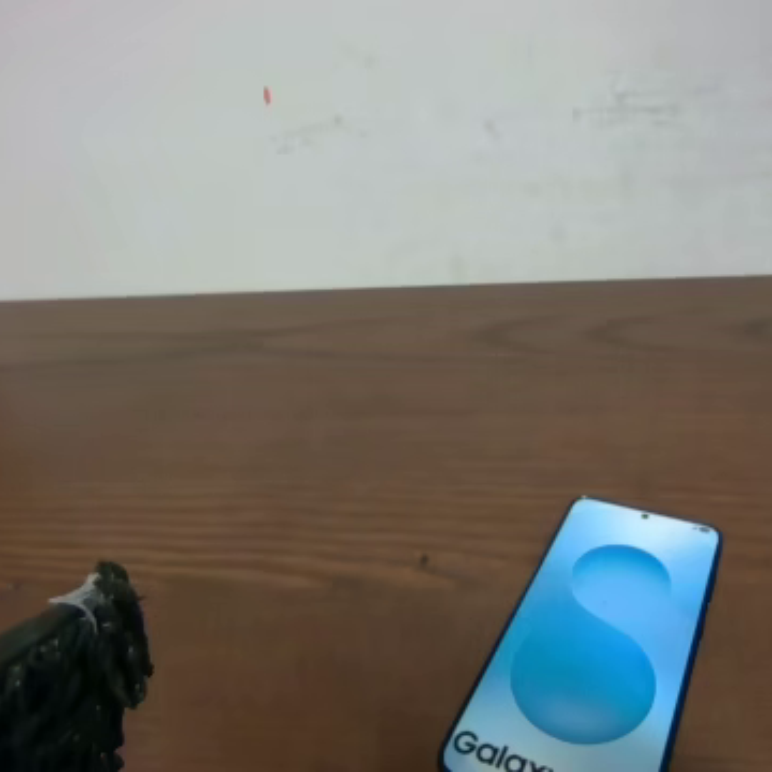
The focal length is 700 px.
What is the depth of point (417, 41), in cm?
53.0
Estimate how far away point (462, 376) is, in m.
0.489
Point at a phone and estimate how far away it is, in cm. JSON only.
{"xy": [577, 698], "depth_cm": 25.9}
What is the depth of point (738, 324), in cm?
52.7
